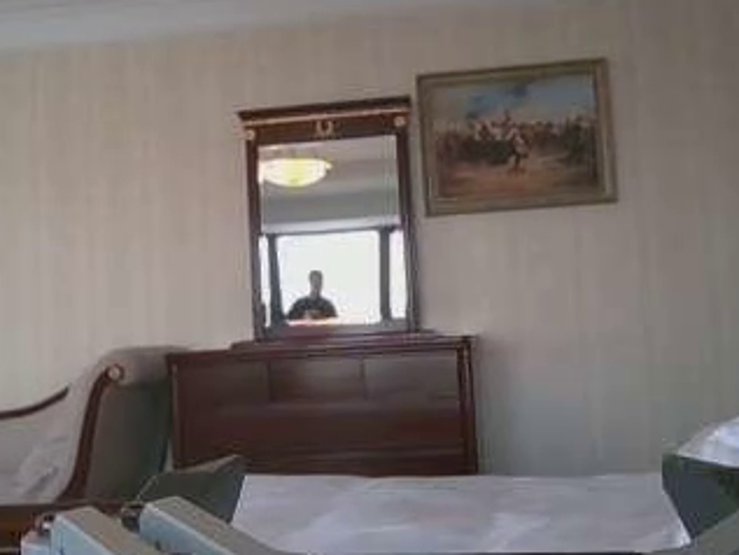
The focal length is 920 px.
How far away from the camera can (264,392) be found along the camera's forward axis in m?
3.40

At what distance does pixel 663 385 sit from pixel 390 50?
1775mm

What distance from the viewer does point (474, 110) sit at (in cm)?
377.6

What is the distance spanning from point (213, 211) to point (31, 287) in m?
0.88

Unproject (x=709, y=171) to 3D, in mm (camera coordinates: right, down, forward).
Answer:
(1368, -427, 3632)

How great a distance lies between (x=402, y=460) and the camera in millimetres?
3311

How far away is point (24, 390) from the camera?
4032 mm

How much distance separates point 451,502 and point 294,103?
2.68 metres

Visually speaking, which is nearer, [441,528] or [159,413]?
[441,528]

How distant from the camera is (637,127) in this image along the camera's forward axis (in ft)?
12.09

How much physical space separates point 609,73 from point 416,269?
112.6 cm

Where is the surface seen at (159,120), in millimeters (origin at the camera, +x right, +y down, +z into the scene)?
(-904, -681, 3996)

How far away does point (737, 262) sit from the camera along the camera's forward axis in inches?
141.67

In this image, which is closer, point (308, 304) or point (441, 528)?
point (441, 528)

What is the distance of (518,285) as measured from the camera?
373.1 centimetres

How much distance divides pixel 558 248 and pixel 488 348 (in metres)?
0.50

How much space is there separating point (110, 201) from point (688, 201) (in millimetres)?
2430

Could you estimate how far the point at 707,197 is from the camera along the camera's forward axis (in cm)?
363.0

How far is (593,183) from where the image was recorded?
145.48 inches

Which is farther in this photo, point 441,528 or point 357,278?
point 357,278

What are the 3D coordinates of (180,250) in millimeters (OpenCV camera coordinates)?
(-803, -115, 3956)
